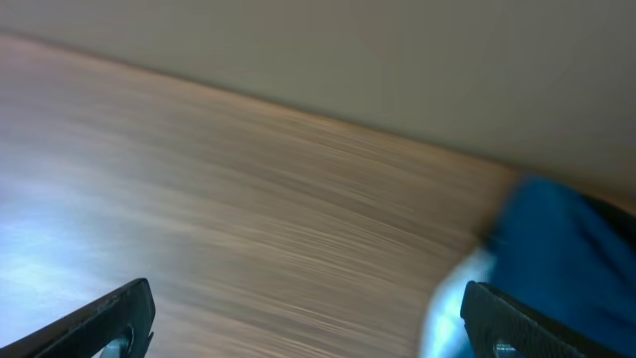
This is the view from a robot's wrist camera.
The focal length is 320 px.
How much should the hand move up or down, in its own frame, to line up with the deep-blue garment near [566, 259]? Down: 4.4 inches.
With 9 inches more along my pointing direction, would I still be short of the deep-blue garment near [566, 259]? No.
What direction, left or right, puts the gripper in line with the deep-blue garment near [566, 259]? right
